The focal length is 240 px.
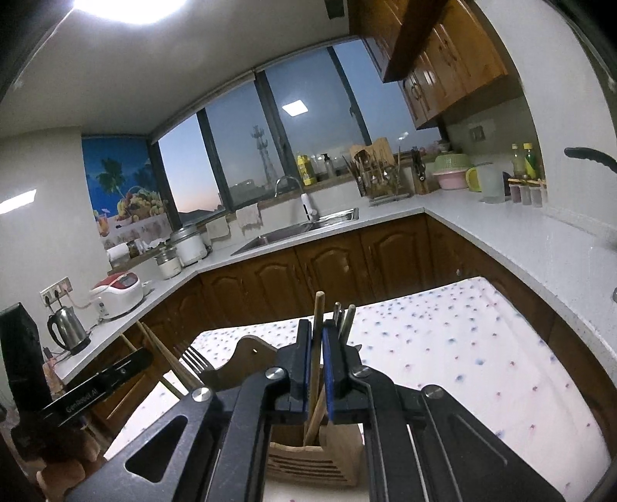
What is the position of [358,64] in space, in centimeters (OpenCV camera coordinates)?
(35.8, -162.0, 138.2)

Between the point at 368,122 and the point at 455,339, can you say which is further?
the point at 368,122

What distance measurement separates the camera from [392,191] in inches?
55.28

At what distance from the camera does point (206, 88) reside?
152.1 cm

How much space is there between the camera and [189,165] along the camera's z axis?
1.931 meters

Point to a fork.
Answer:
(194, 359)

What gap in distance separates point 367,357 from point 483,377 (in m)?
0.196

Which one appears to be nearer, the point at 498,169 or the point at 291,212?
the point at 498,169

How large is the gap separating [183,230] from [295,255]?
1.012 m

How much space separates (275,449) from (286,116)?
2.061 m

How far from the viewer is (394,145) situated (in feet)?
5.169

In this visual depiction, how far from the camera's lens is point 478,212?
709 millimetres

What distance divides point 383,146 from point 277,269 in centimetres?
105.0

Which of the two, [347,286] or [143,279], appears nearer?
[347,286]

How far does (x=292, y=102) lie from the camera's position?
5.321ft

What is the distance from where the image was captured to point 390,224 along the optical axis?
1133 mm

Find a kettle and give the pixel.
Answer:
[69,331]

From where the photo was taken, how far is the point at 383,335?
41.0 centimetres

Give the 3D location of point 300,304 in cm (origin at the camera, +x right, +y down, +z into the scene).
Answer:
(-8.1, 23.2, 138.5)

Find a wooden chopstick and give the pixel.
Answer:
(319, 309)
